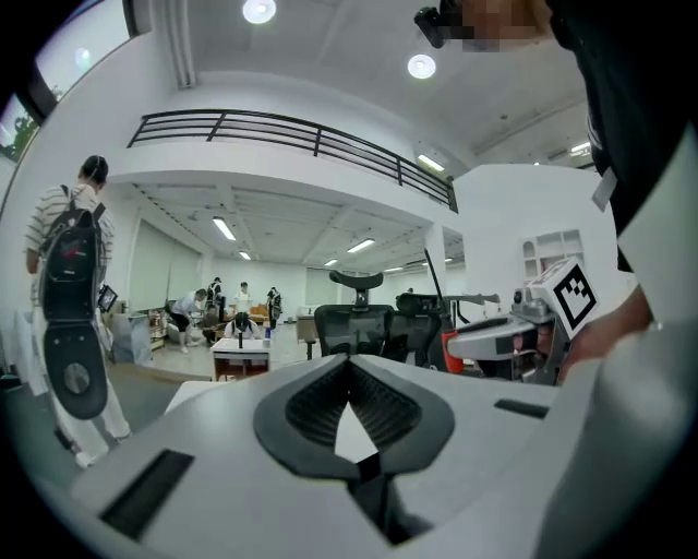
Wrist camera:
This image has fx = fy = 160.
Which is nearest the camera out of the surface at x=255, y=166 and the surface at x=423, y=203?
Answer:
The surface at x=255, y=166
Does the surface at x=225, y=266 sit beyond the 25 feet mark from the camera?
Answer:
No
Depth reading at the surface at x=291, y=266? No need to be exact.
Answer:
~20 feet
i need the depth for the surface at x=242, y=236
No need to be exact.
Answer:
~13 feet
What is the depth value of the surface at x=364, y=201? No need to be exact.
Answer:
~7 feet
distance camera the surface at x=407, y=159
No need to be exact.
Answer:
~9 feet
